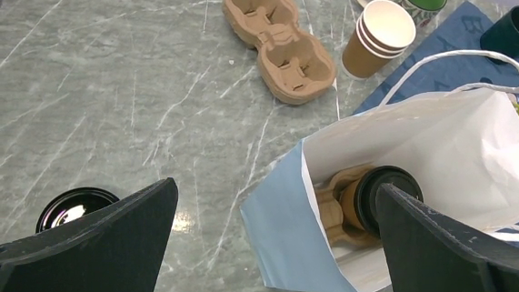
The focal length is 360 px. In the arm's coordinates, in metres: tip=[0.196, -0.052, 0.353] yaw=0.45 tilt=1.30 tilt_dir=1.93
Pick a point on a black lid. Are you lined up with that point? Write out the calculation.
Black lid: at (77, 202)
Where the gripper would land if it went straight down: (203, 261)
Offset right in the picture ≈ -0.148 m
Offset up in the picture ≈ 0.053 m
Picture right, in the arm's axes = (cos(yaw), sin(yaw)) = (cos(0.45), sin(0.45)) = (0.900, 0.435)
Picture up, in the arm's axes = (-sin(yaw), cos(yaw)) = (-0.435, 0.900)
Move = offset right × picture right + offset up × picture up = -0.148 × (0.900, 0.435) + 0.053 × (-0.435, 0.900) = (-0.156, -0.017) m
Goal = tip + move = (0.196, -0.052) + (-0.156, -0.017) = (0.040, -0.069) m
Length of the move = √((-0.156)² + (-0.017)²) = 0.157 m
Lined up (within 0.02 m)? 0.157 ≥ 0.02, so no
